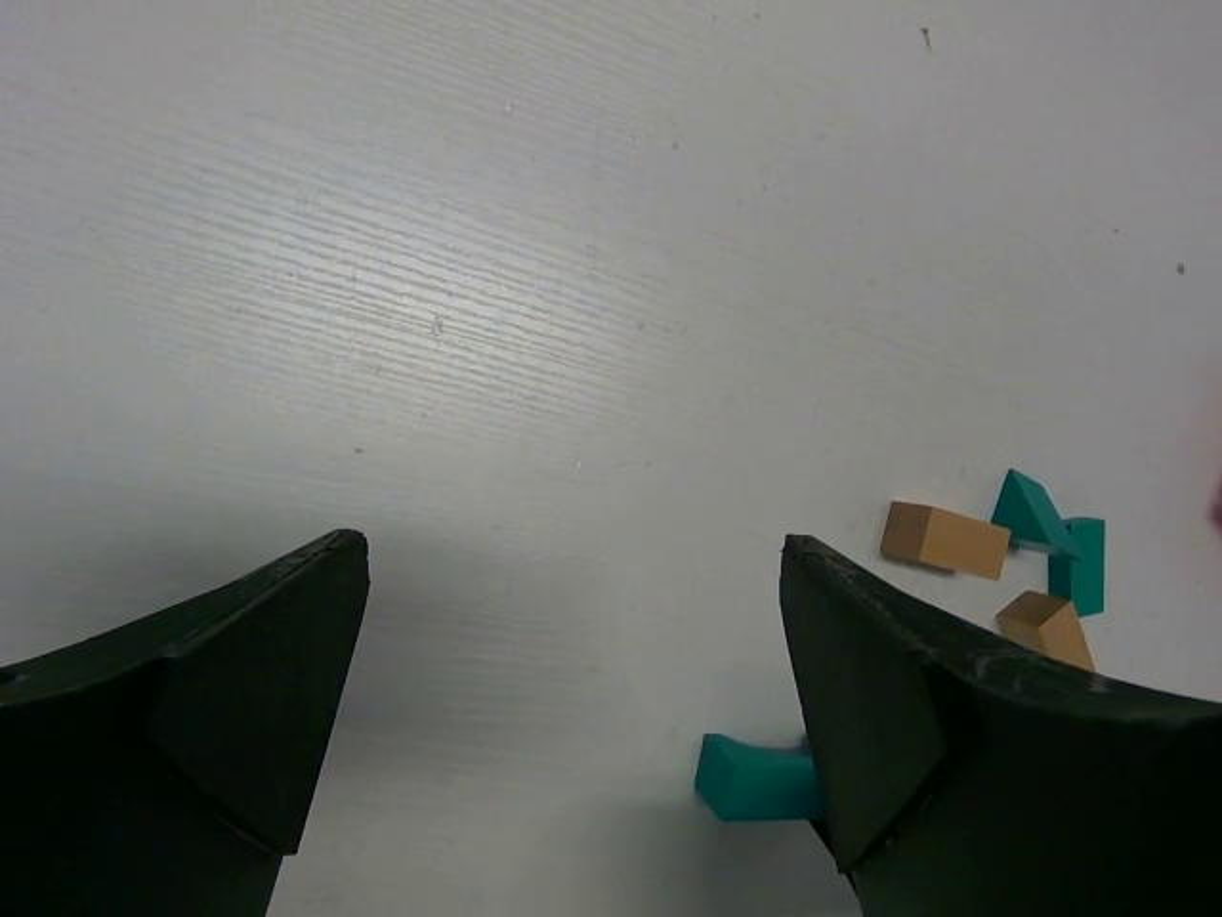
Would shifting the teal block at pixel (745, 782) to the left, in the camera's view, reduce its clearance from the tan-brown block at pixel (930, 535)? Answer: no
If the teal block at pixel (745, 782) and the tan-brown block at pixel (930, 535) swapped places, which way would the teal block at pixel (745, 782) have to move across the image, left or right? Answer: right
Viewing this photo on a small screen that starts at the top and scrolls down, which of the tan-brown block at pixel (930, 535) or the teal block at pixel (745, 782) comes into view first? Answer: the tan-brown block
